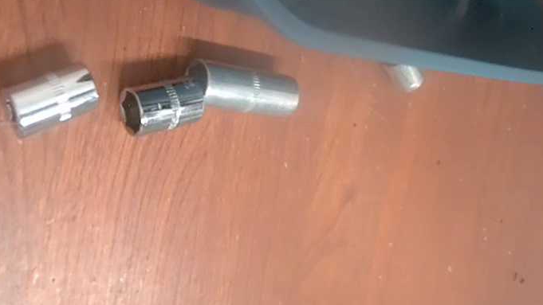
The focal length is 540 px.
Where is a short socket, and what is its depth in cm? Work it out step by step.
Location: (58, 95)
Opposite edges: (9, 116), (95, 83)
Apparent size = √((95 − 9)² + (116 − 83)²) = 92 px
True size ≈ 2.6 cm
Depth = focal length × true size ÷ apparent size = 540 × 2.6 ÷ 92 = 15.3 cm
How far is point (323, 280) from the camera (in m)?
0.279
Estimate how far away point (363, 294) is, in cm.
30.2
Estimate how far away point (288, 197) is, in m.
0.253
